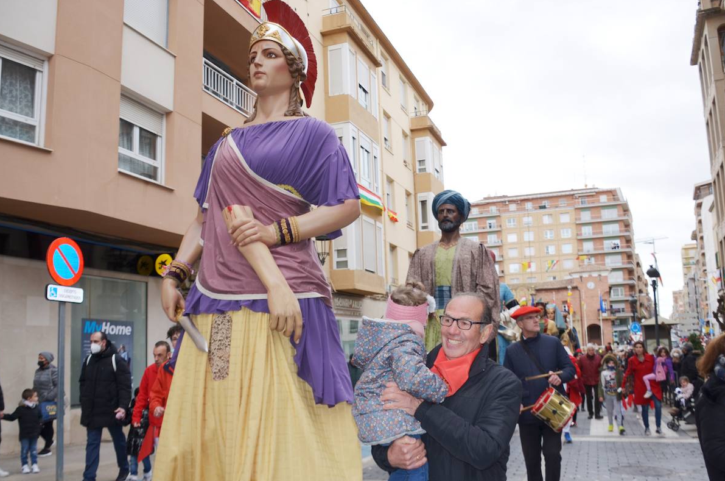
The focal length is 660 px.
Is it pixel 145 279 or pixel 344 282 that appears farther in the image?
pixel 344 282

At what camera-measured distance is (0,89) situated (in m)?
10.7

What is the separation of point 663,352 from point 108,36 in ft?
47.6

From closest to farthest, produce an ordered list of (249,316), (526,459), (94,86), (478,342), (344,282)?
(249,316), (478,342), (526,459), (94,86), (344,282)

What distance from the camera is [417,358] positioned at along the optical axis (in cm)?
273

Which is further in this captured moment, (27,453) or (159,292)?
(159,292)

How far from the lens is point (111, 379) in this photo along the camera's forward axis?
8.57 m

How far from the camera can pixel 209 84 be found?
1662 cm

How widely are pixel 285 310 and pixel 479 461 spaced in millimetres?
1018

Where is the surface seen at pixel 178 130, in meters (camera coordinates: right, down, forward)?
(-3.95, -2.36, 14.14)

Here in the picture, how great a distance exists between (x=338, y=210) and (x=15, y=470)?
9062 mm

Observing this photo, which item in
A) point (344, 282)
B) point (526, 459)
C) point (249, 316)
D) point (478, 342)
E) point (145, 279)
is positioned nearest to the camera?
point (249, 316)

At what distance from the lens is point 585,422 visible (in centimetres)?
1529

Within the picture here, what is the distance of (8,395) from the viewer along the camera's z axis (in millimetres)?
11143

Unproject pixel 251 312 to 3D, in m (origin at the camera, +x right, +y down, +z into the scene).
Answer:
(-0.42, 0.27, 2.48)

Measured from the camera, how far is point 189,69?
48.1 ft

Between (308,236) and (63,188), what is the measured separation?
9.48m

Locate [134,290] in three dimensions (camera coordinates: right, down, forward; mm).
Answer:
(-5006, 1099, 14404)

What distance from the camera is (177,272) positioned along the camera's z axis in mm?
2734

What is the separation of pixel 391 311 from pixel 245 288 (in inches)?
33.7

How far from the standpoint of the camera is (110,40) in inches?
477

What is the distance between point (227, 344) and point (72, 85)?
405 inches

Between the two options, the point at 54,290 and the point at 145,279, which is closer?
the point at 54,290
